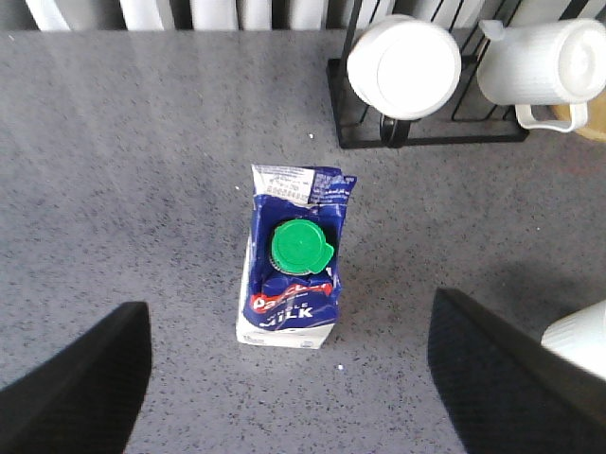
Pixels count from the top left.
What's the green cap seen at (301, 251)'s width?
approx. 3.6 centimetres
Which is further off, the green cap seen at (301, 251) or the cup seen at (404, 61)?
the cup
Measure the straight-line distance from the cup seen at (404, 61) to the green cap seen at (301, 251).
approx. 22.8 centimetres
